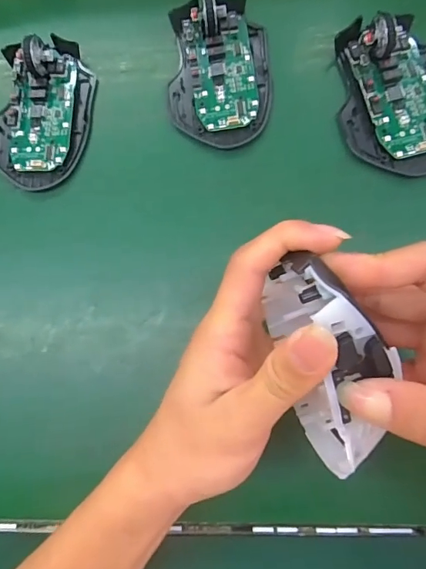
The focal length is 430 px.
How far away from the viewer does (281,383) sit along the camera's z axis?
175 millimetres

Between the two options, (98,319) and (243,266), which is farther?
(98,319)

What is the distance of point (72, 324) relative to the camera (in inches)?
11.58

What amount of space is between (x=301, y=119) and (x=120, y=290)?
0.17 meters

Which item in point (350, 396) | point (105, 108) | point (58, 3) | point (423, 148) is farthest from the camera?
point (58, 3)

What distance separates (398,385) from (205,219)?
0.17m

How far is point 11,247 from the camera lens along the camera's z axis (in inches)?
12.16

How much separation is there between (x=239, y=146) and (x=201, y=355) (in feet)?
0.56

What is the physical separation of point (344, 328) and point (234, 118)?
0.623ft

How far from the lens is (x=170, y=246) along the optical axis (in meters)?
0.30

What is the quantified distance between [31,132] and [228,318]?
0.22 meters

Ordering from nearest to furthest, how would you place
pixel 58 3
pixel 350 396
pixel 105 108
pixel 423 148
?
pixel 350 396, pixel 423 148, pixel 105 108, pixel 58 3

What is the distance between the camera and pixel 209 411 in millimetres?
188

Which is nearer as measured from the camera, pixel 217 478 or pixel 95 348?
pixel 217 478

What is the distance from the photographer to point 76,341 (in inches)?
11.48

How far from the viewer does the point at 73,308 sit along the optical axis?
298mm

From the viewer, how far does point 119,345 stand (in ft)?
0.96

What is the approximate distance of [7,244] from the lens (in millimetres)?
309

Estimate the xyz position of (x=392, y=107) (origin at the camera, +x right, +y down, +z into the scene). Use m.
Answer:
(0.122, -0.121, 0.296)

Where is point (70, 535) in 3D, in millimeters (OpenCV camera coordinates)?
(-71, 125, 217)

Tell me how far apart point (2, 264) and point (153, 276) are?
10.9 centimetres

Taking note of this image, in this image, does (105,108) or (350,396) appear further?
(105,108)

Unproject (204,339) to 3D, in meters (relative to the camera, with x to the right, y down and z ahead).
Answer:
(-0.004, 0.025, 0.200)
